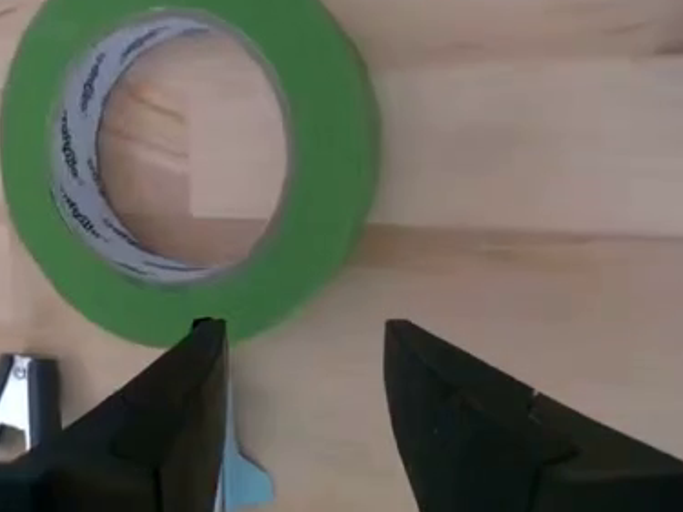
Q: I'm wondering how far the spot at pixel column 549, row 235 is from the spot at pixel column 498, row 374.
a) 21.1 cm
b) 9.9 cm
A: b)
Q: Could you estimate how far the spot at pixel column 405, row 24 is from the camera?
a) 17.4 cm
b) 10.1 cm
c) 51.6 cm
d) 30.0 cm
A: a)
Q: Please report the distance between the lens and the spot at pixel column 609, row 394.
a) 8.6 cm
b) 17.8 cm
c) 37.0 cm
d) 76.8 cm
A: b)
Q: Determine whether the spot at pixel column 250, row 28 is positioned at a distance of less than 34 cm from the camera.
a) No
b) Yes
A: b)
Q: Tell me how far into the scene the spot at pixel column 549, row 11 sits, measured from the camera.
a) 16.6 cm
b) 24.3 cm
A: a)
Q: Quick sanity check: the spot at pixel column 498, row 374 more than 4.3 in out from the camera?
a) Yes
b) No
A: b)
